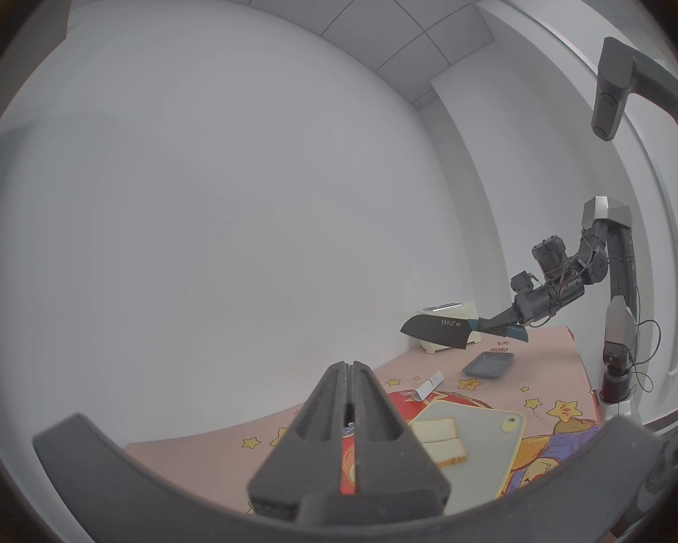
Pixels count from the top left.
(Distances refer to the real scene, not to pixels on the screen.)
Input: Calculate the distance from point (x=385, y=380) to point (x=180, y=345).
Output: About 536 millimeters.
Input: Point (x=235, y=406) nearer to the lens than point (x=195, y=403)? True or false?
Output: False.
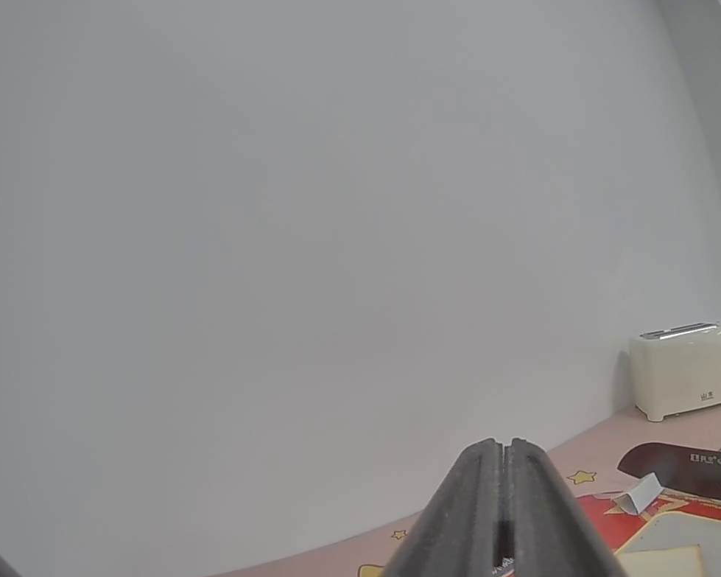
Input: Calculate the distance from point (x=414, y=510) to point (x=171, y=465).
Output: About 321 millimeters.
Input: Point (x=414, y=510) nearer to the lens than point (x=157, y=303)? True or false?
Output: False.
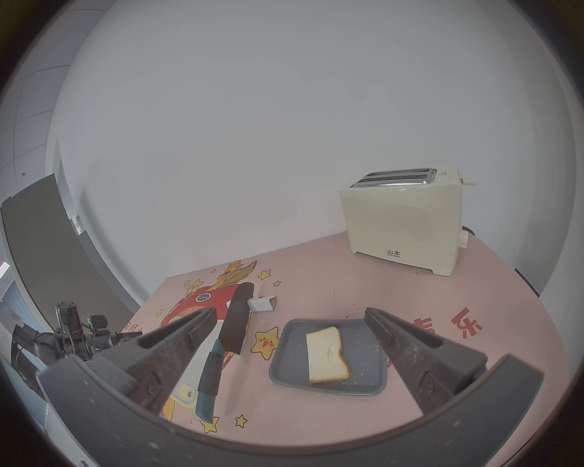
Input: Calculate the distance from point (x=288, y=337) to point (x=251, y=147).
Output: About 442 millimeters.
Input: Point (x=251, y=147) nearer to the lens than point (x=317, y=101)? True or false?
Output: False.
